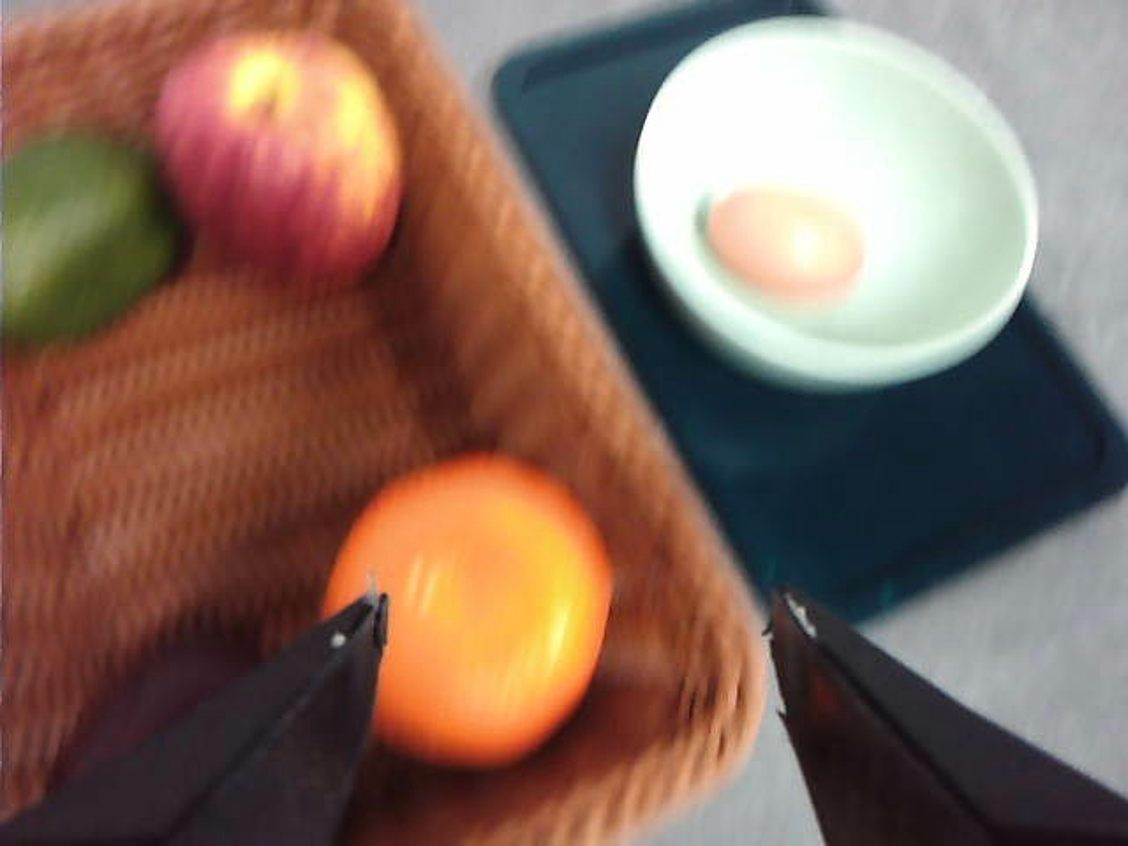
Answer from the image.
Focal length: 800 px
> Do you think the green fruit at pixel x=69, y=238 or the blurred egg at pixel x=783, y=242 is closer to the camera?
That would be the green fruit.
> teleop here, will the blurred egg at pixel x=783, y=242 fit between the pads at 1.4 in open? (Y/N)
N
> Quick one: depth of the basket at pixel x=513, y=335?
25 cm or so.
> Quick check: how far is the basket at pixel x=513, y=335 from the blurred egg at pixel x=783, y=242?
It comes to 12 cm.
